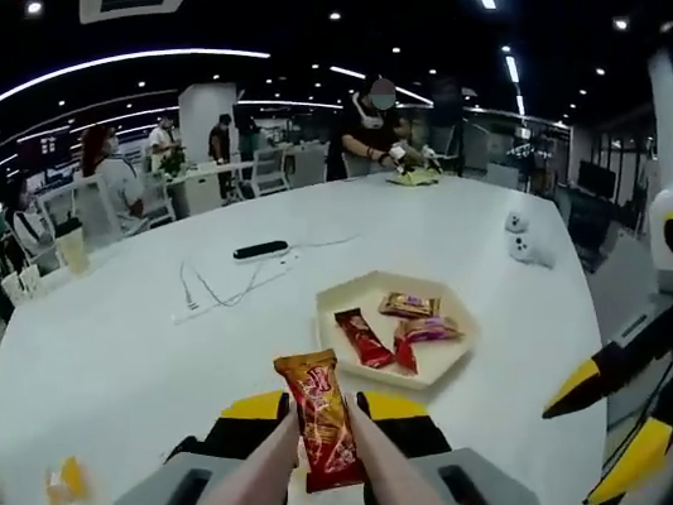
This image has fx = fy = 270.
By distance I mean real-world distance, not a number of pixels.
The vector from point (384, 359) to point (489, 114) has a length of 5.7 meters.
A straight line from point (232, 181) to point (369, 404) would be 3.3 meters long.
The range from the camera to point (232, 181) is 3.0 meters.
The z-distance from the camera to point (489, 114) is 4.1 meters.
When point (369, 404) and point (173, 431) are compared by camera distance, the farther is point (173, 431).
